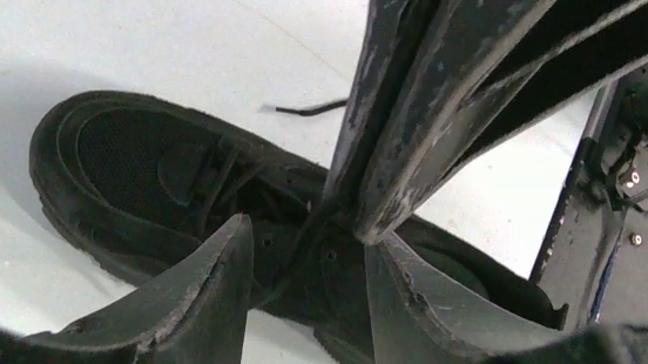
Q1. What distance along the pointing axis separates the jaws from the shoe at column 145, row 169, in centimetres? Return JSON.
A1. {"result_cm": 6.7}

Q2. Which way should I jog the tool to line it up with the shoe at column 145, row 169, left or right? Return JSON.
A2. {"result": "left"}

